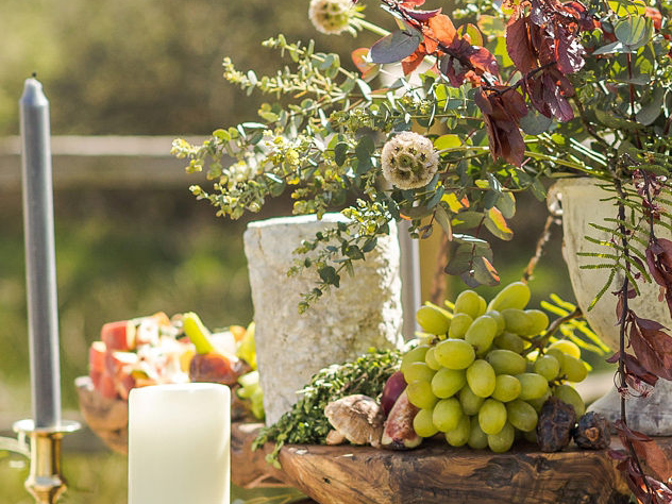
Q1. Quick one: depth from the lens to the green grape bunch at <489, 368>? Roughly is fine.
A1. ~153 centimetres

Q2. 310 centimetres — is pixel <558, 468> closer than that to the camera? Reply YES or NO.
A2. YES

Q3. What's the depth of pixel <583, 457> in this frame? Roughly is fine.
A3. ~153 centimetres

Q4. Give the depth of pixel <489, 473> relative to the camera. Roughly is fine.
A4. ~153 centimetres

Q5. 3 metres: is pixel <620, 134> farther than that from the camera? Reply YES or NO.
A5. NO

